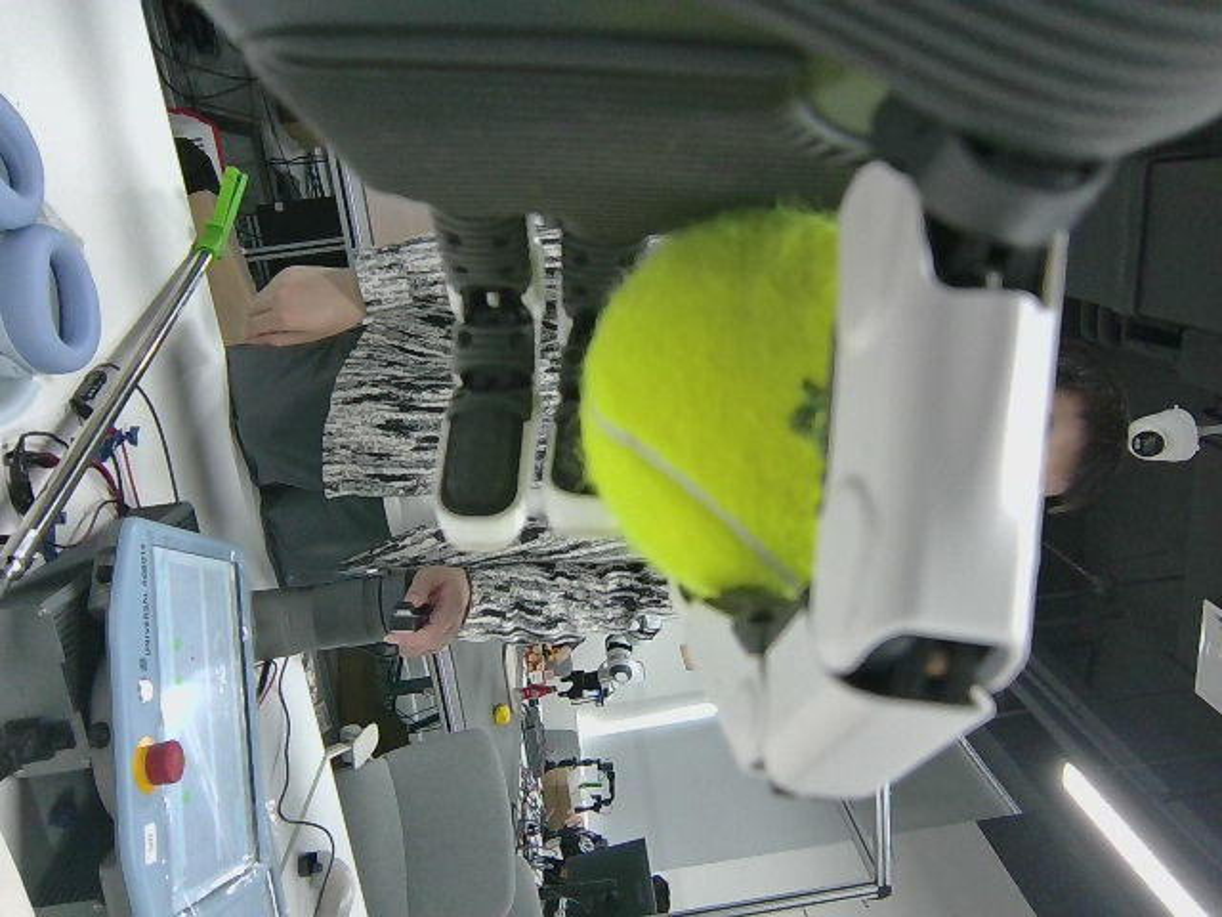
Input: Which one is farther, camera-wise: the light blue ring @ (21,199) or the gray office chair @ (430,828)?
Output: That's the gray office chair.
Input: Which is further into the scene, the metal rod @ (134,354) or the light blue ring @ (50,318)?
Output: It would be the metal rod.
